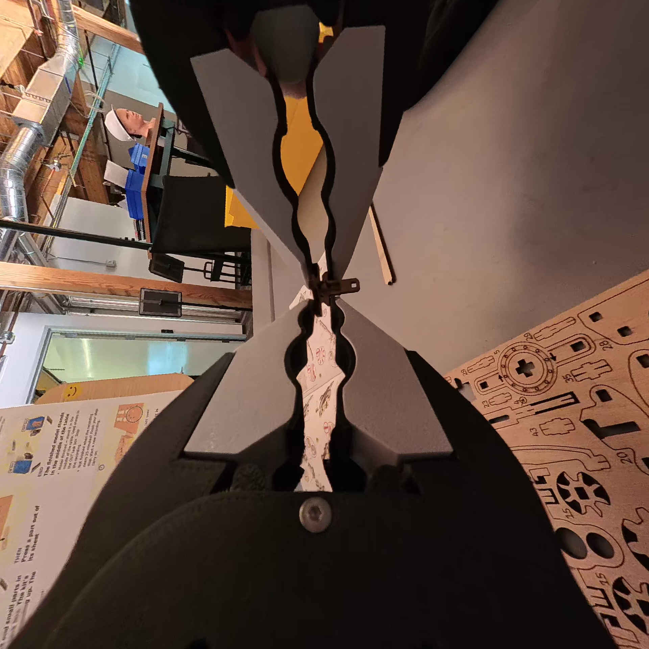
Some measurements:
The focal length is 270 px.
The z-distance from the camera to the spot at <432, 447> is 7 cm.
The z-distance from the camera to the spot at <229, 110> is 10 cm.
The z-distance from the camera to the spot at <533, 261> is 13 cm.
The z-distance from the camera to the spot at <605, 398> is 10 cm.
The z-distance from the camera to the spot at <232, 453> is 6 cm.
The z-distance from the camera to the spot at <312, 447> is 29 cm.
